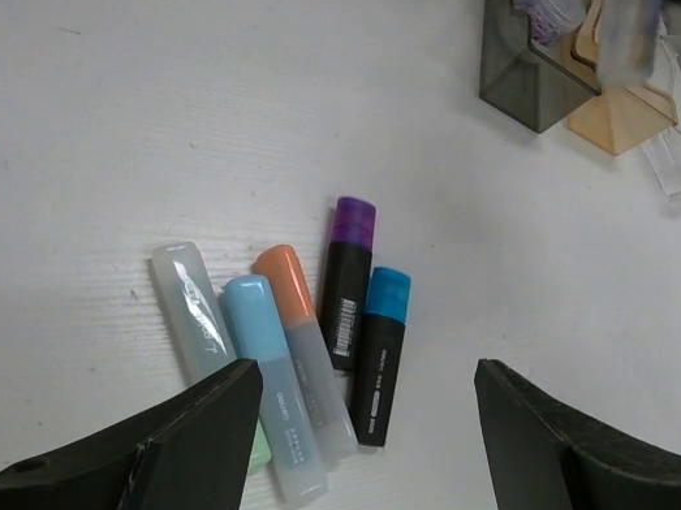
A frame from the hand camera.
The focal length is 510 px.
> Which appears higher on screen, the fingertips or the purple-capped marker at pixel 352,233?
the purple-capped marker at pixel 352,233
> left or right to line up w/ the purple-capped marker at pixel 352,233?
left
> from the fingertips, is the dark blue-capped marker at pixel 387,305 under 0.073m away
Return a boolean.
false
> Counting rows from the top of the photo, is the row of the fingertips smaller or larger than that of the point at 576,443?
smaller
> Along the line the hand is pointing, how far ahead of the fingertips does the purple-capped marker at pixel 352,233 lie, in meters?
approximately 0.147m
